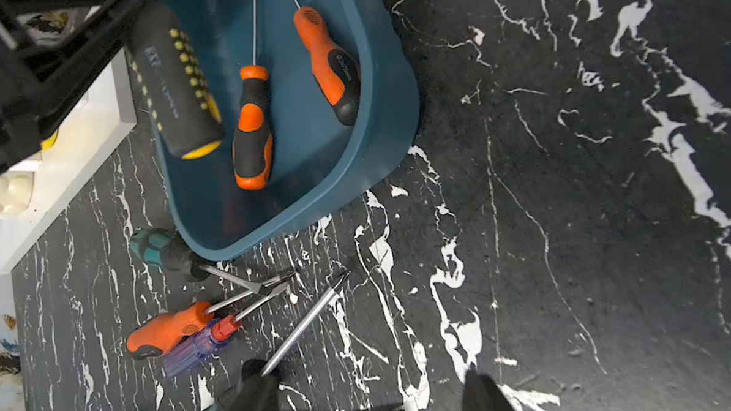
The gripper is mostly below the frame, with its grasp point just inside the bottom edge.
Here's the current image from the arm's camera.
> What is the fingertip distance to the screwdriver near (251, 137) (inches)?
The fingertips are 8.2 in from the screwdriver near (251, 137).
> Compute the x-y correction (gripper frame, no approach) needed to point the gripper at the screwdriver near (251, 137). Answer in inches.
To line the gripper up with the screwdriver near (251, 137) in its own frame, it should move 3.2 in to the left and 0.9 in down.
